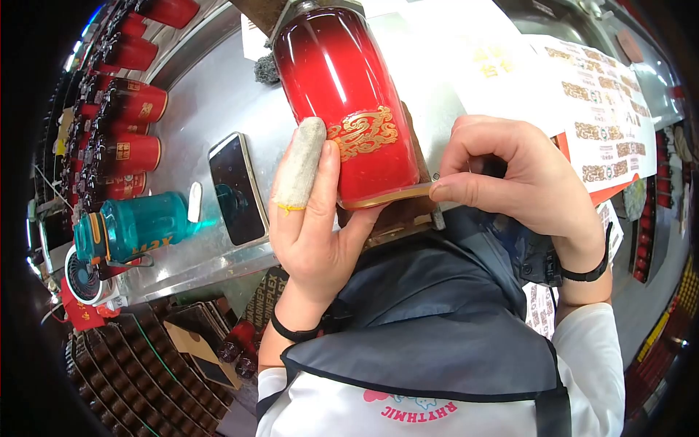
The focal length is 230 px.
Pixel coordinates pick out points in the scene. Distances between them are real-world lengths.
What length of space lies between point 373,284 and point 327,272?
17.9 centimetres

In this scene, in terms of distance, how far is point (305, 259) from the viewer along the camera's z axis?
0.151m

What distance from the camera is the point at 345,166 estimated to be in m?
0.152

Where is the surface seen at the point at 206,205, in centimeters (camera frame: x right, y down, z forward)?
(-26.0, -2.4, 29.4)

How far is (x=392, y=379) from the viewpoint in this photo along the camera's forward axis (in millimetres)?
161

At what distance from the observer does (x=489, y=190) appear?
0.402 feet

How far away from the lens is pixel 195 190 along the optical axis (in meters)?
0.287

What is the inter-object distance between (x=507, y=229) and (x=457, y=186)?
52 mm

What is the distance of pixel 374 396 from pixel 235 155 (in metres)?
0.329

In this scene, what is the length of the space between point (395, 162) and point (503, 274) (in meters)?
0.272

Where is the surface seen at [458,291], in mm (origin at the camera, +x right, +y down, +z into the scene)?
(123, 94, 274)

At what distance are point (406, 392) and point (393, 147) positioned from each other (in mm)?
196

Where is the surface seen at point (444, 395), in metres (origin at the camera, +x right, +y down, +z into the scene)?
(0.061, 0.138, 0.130)

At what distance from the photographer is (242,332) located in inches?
27.15

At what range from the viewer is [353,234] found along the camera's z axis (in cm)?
18.4

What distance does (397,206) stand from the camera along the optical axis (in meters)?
0.220

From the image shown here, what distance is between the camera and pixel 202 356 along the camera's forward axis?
84.6 centimetres

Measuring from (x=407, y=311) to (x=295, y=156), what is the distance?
9.47 inches
